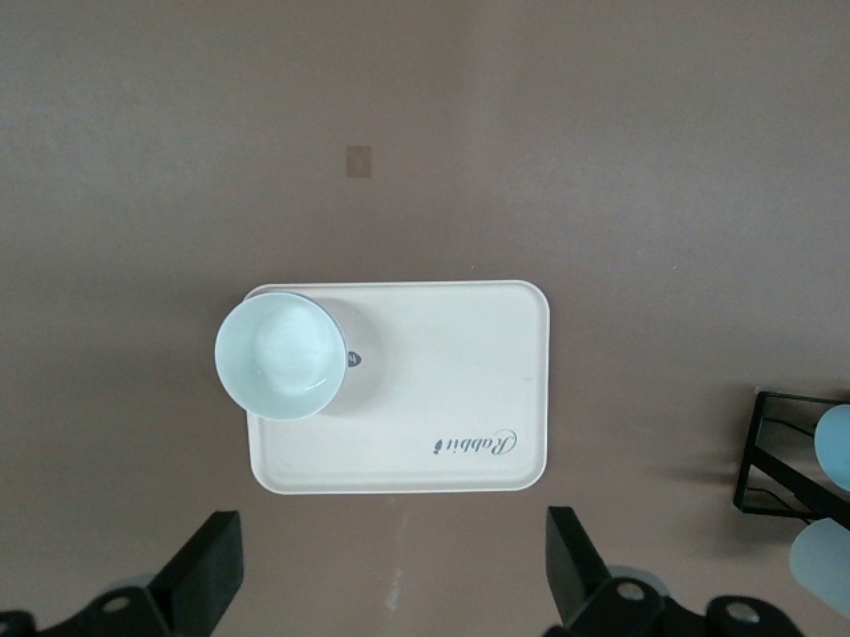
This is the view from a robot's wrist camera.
How far is it from the fingertips to the pale mint-white cup (inches)?
Answer: approx. 14.5 in
How far off is the beige tray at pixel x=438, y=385 from the hand's fingertips (inches)?
Answer: approx. 14.2 in
